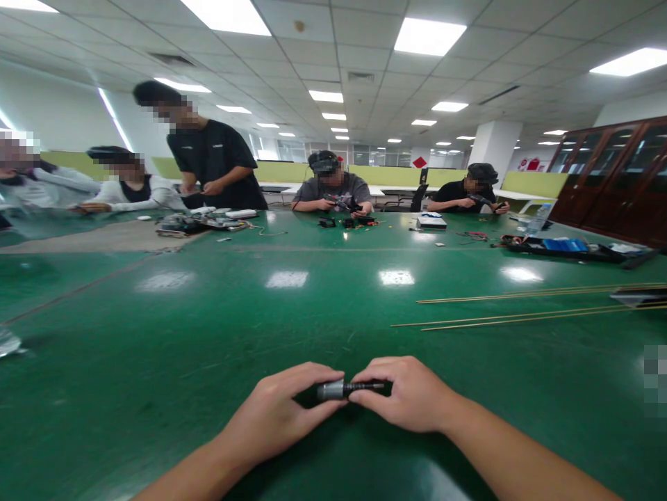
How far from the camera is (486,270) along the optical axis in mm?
634

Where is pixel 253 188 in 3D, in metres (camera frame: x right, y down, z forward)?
(-0.536, -0.582, 1.698)

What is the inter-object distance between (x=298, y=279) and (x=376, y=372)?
43.9 centimetres

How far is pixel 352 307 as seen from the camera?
1.729 feet

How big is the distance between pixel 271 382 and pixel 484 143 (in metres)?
7.090

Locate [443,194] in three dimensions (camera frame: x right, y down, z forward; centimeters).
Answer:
(86.7, -59.5, 156.1)

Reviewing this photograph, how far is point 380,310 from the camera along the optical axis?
0.500 meters

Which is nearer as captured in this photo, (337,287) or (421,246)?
(337,287)

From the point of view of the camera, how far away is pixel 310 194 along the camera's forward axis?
165.5 cm

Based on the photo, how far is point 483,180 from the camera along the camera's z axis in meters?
1.292

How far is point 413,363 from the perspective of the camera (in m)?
0.260

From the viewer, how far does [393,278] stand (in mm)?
629

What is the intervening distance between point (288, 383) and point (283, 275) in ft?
1.529

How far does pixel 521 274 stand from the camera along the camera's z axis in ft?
1.962

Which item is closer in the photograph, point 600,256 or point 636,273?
point 636,273

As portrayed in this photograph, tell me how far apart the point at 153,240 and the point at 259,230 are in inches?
15.33

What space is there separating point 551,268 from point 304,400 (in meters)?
0.886

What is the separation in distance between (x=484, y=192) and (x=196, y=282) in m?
1.698

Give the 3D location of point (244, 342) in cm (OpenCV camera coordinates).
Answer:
(-16.0, 23.0, 45.4)

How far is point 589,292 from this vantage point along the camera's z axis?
475 mm
